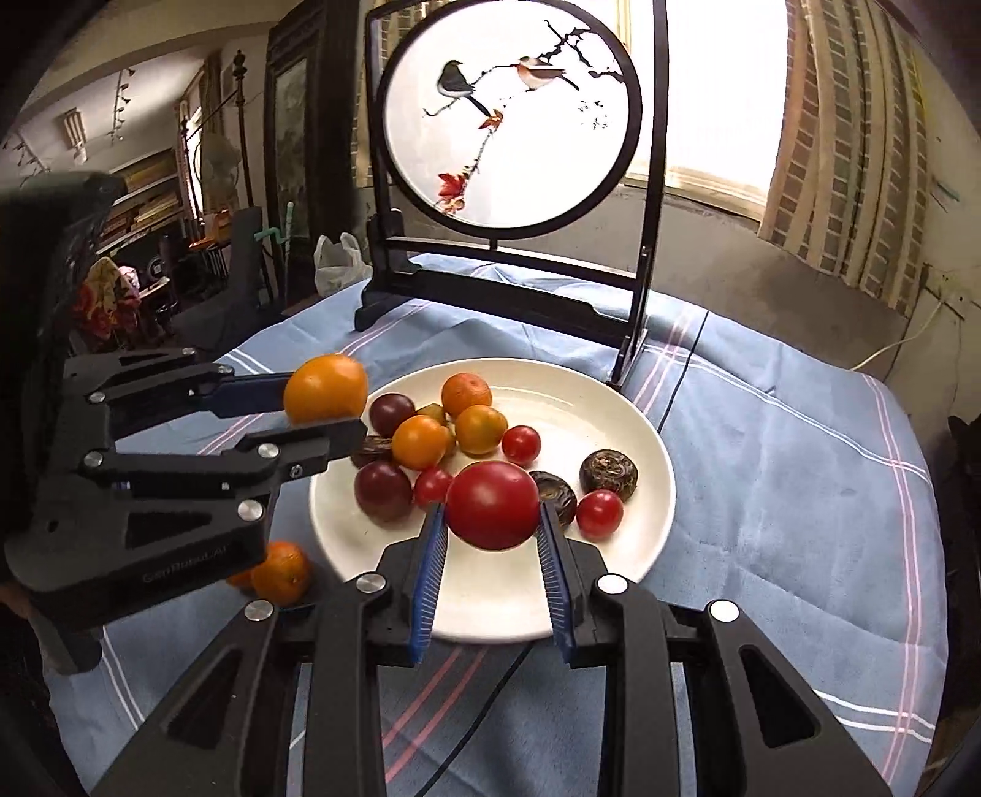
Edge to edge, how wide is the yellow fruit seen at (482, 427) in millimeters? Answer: 37 mm
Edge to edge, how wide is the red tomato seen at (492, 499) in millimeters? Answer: 29 mm
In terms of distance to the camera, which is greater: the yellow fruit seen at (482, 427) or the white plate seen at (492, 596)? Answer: the yellow fruit
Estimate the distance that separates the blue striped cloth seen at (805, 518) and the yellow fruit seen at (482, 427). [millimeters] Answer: 290 mm
